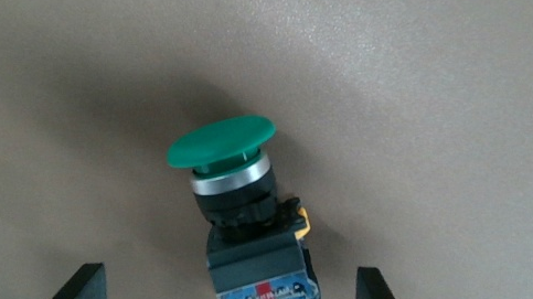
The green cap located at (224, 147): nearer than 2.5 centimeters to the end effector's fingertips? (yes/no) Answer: No.
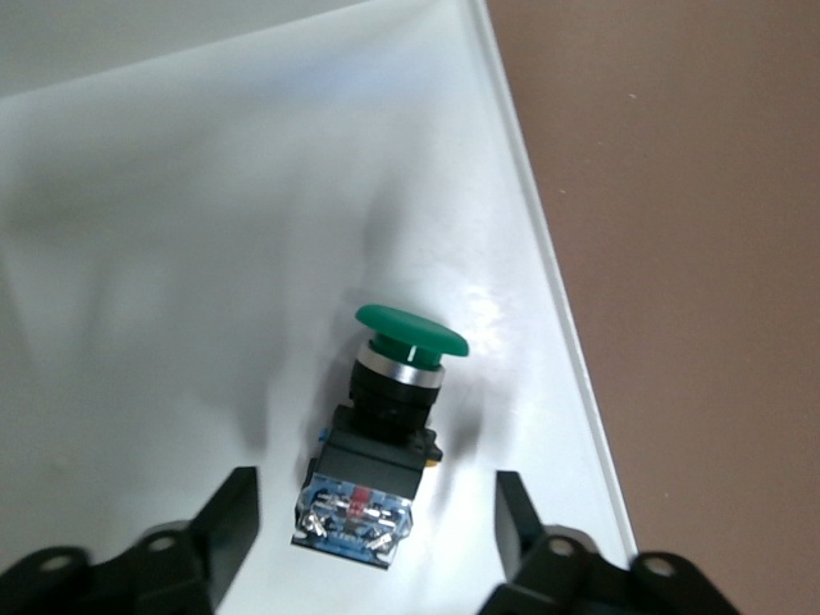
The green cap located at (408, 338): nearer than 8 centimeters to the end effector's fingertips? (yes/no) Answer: Yes.
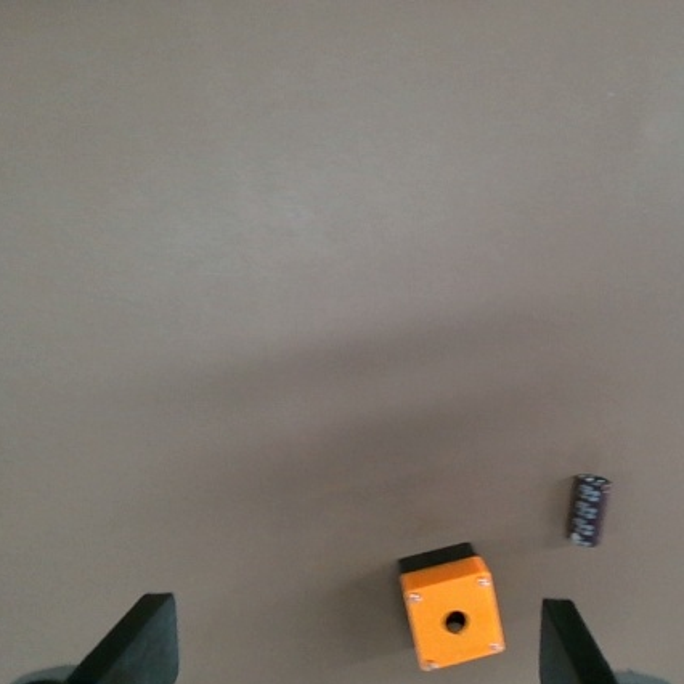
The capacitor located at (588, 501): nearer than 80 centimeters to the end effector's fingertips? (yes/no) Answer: Yes.
